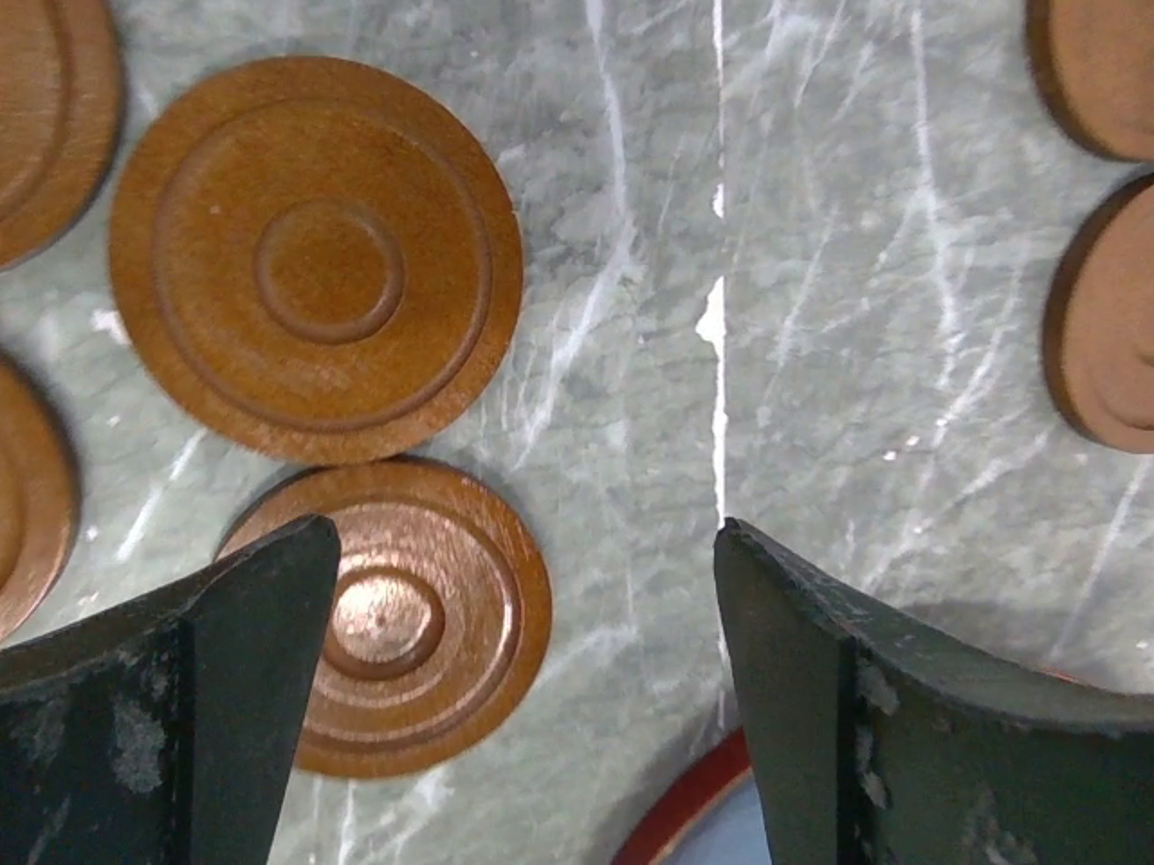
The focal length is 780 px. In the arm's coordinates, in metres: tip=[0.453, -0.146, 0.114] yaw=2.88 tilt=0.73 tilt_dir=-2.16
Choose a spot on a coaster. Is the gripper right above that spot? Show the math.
Coaster: pixel (318, 253)
Spot straight below the gripper: (446, 430)
Gap right in the picture ≈ -0.036 m
Gap up in the picture ≈ 0.053 m
Picture right, in the arm's axes = (cos(yaw), sin(yaw)) = (cos(2.88), sin(2.88)) = (-0.966, 0.259)
Picture up, in the arm's axes = (-sin(yaw), cos(yaw)) = (-0.259, -0.966)
Move = gap right × picture right + gap up × picture up = -0.036 × (-0.966, 0.259) + 0.053 × (-0.259, -0.966) = (0.021, -0.061) m
Target = tip + move = (0.453, -0.146) + (0.021, -0.061) = (0.474, -0.207) m
Distance to move = √(0.021² + (-0.061)²) = 0.065 m
Lined up (within 0.02 m)? 0.065 ≥ 0.02, so no
